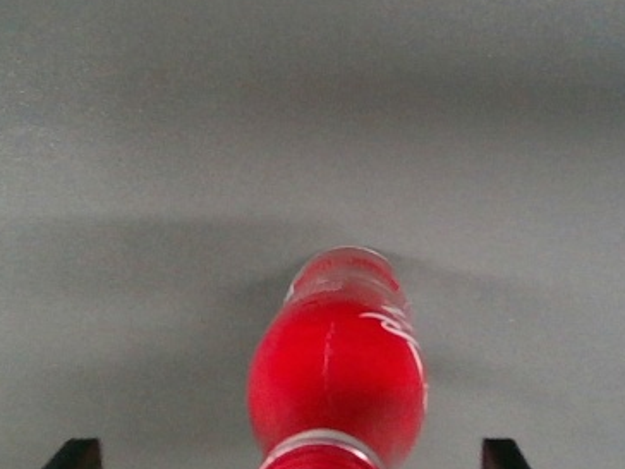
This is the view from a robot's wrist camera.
Could you tell me how far to the left or right the bottle is from the fingers? Roughly is fine.

13 mm to the right, roughly.

How far is the bottle displaced vertically from the end effector's aim, in the end effector frame? Roughly is fine.

Target offset 17 mm up.

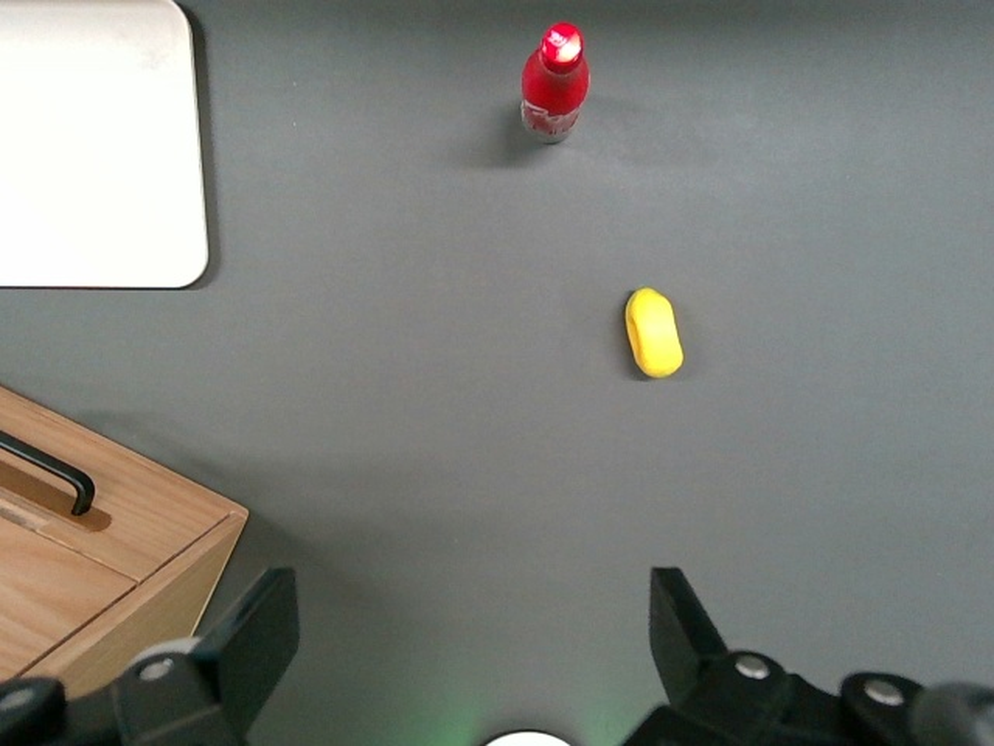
Could you tell me how far to the left or right the bottle is from the fingers? Roughly is fine.

43 mm to the right, roughly.

How far is the bottle displaced vertically from the end effector's aim, in the end effector frame? Roughly is fine.

Target offset 220 mm up.

